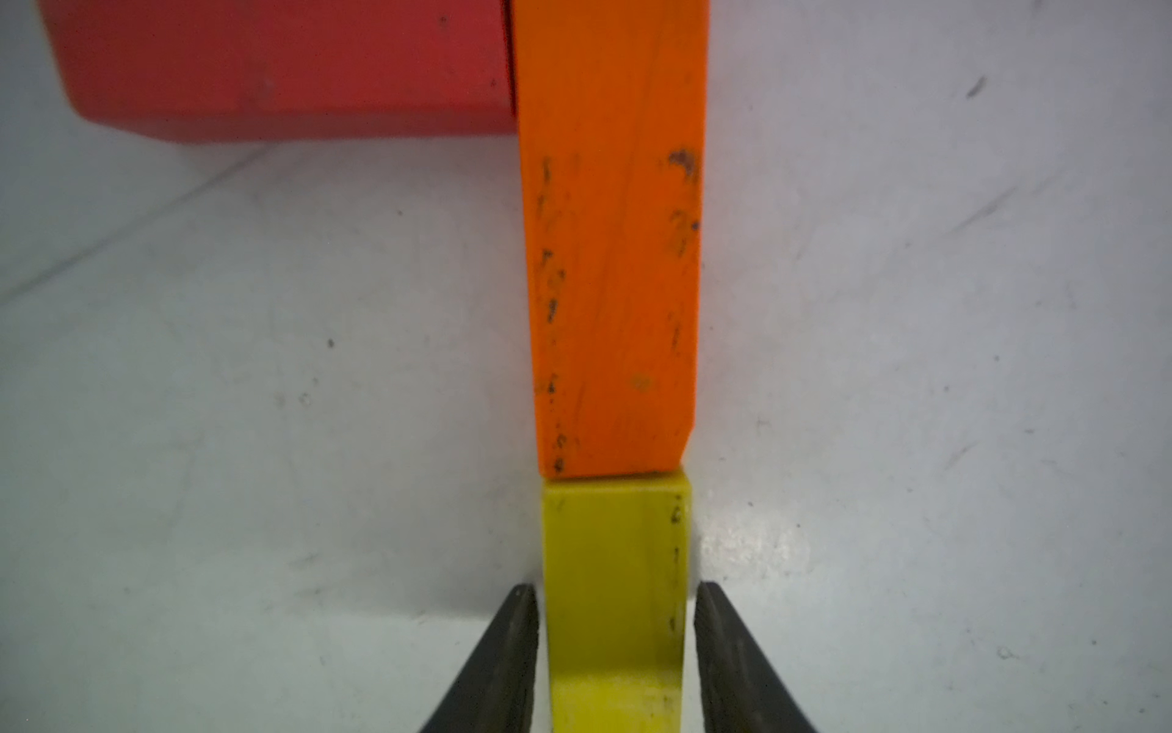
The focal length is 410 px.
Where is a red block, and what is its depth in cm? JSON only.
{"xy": [285, 62], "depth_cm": 5.3}
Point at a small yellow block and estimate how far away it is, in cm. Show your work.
Pixel: (611, 557)
Edges: (545, 601), (686, 601)
Span in pixels = 686 - 545 = 141 px
Actual span ≈ 2.7 cm
Depth = focal length × actual span / span in pixels = 410 × 2.7 / 141 = 7.9 cm
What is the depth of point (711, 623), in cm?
8.0
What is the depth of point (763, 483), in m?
0.091
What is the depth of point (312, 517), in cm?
8.5
